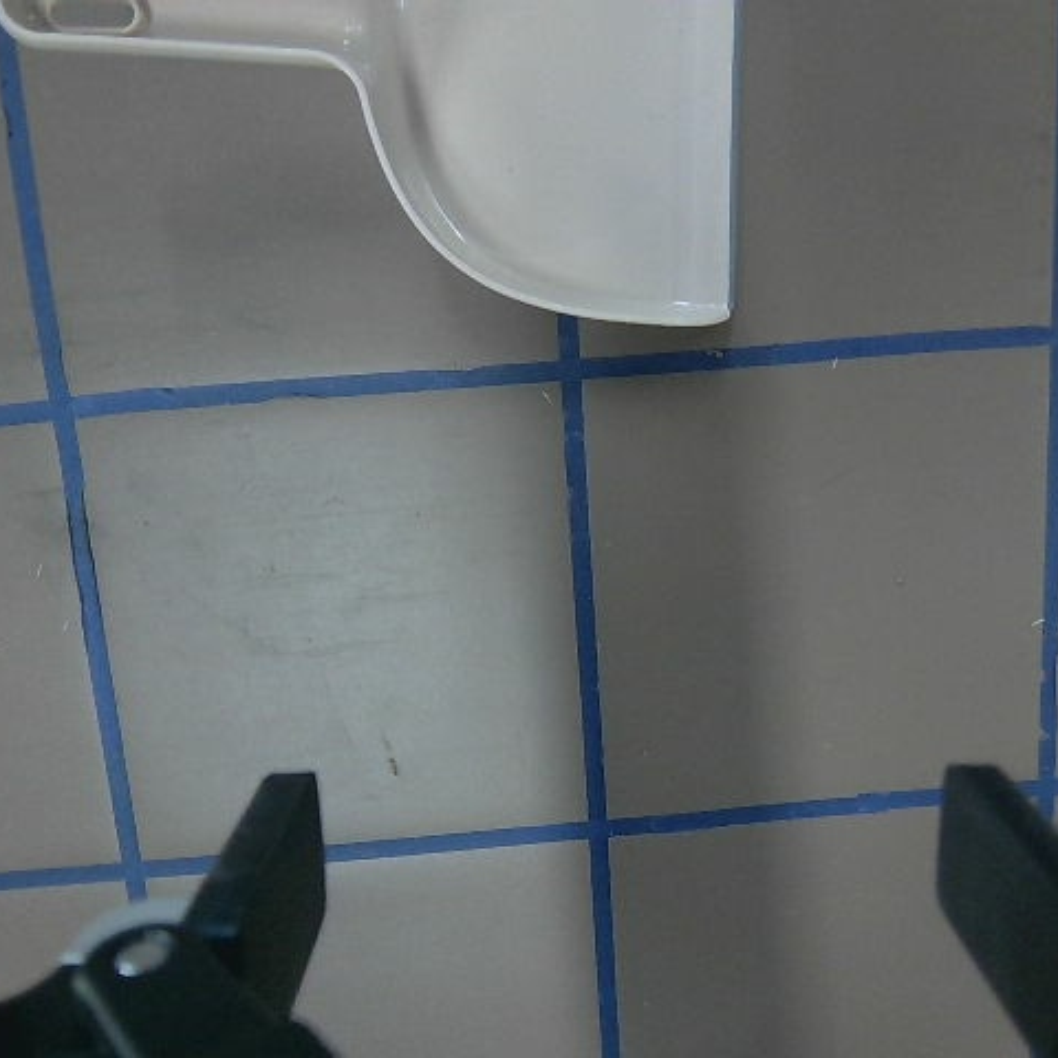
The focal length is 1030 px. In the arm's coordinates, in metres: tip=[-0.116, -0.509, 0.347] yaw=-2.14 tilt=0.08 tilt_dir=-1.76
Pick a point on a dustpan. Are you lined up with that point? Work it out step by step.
Dustpan: pixel (554, 133)
Spot straight below the gripper: (545, 481)
Gap right in the picture ≈ 0.006 m
Gap up in the picture ≈ 0.158 m
Picture right, in the arm's axes = (cos(yaw), sin(yaw)) = (cos(-2.14), sin(-2.14)) = (-0.539, -0.842)
Picture up, in the arm's axes = (-sin(yaw), cos(yaw)) = (0.842, -0.539)
Move = gap right × picture right + gap up × picture up = 0.006 × (-0.539, -0.842) + 0.158 × (0.842, -0.539) = (0.130, -0.090) m
New position = tip + move = (-0.116, -0.509) + (0.130, -0.090) = (0.014, -0.599) m
Distance to move = √(0.130² + (-0.090)²) = 0.158 m
Lined up (within 0.02 m)? 0.158 ≥ 0.02, so no
